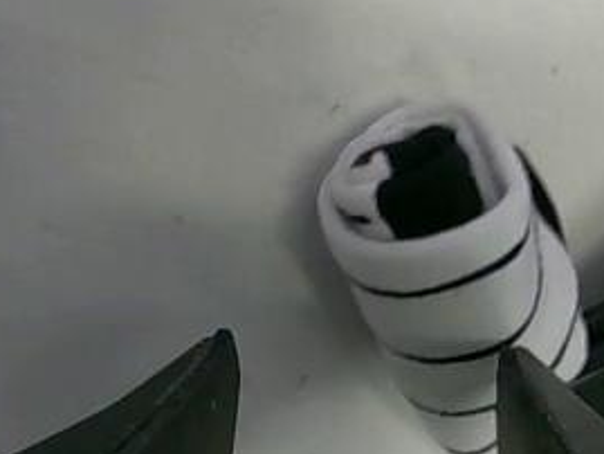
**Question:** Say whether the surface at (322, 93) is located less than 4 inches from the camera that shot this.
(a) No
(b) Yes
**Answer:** (a)

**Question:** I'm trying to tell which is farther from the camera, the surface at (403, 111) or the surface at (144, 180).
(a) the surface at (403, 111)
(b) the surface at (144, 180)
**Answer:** (a)

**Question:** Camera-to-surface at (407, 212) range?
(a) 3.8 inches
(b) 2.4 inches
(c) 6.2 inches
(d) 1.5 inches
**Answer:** (c)

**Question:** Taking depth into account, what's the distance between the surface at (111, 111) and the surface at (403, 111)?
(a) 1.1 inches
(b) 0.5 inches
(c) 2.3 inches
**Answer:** (c)

